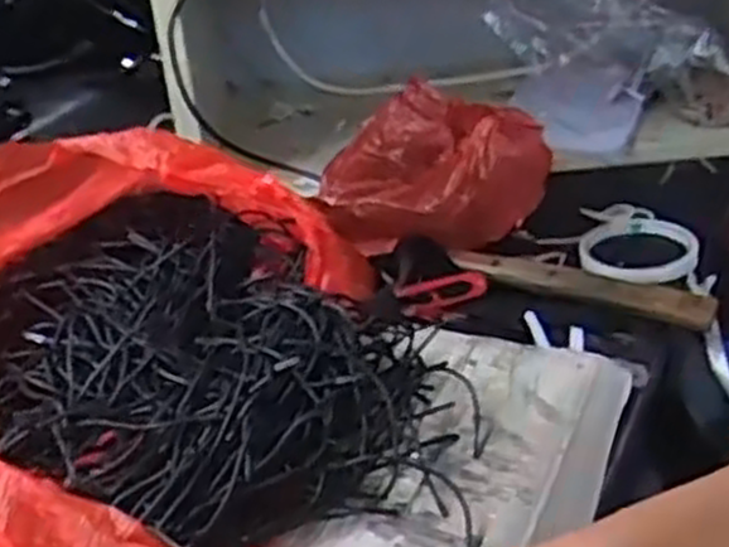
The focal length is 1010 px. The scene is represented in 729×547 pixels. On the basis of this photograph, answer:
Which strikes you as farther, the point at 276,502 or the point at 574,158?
the point at 574,158

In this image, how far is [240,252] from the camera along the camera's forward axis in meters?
0.69

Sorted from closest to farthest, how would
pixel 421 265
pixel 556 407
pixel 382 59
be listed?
pixel 556 407 → pixel 421 265 → pixel 382 59

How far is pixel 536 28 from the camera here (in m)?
0.92

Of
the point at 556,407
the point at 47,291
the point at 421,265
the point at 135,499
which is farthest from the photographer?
the point at 421,265

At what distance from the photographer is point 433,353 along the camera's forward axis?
638mm

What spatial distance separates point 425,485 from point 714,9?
591 mm

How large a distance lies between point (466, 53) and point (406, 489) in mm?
664

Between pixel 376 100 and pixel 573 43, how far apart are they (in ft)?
0.71

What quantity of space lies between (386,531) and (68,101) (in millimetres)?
658

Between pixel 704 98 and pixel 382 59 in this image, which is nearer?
pixel 704 98

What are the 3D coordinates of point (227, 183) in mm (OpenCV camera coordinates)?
(-91, -60, 665)

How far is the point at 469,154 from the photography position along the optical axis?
0.72 metres

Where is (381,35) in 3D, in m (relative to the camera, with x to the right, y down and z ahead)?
(0.018, -0.252, 1.066)

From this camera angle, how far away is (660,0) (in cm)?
92.3

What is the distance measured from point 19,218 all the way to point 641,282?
0.44m

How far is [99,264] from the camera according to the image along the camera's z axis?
0.69m

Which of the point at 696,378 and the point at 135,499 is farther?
the point at 696,378

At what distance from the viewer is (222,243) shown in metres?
0.69

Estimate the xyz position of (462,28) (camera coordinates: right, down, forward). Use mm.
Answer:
(102, -256, 1049)

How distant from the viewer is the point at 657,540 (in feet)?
1.15

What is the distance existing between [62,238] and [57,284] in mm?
50

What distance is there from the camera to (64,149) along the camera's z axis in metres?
0.68
